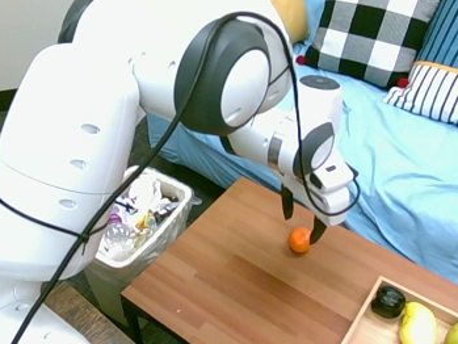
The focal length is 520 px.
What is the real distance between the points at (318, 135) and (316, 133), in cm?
0.5
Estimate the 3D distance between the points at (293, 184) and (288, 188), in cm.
4.0
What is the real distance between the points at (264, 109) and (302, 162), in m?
0.189
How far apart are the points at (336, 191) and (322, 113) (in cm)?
15.7
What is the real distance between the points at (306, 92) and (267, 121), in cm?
8.0
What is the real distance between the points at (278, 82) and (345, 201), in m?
0.386
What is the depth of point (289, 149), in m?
0.817
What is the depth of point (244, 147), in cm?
86.7
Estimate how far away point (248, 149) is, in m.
0.863
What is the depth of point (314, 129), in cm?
81.8
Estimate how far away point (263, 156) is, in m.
0.855
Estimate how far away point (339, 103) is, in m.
0.860
